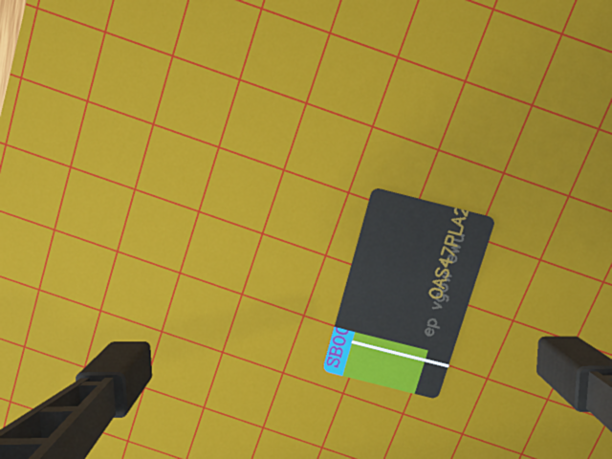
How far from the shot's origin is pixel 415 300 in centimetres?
21.8

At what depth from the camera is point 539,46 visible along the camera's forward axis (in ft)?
0.651

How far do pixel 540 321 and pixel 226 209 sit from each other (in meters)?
0.146

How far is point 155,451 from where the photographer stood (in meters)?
0.236

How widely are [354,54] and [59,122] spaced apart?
0.127 metres

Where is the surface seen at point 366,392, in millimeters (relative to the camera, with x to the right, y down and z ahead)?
(28, 75, 227)

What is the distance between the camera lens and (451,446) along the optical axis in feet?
0.754

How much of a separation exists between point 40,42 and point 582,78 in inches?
8.74

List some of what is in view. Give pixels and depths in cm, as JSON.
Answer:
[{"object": "card", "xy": [407, 293], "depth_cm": 21.7}]

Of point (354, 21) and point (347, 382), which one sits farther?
point (347, 382)

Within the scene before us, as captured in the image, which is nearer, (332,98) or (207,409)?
(332,98)

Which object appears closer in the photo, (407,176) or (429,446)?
(407,176)

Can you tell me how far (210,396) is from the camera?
0.755 feet

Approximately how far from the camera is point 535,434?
0.746 feet

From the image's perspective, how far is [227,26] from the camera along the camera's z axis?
202 mm

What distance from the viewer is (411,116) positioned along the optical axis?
0.205 metres

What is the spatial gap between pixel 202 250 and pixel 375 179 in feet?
0.267

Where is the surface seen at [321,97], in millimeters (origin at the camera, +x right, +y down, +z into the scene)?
(7, -55, 205)
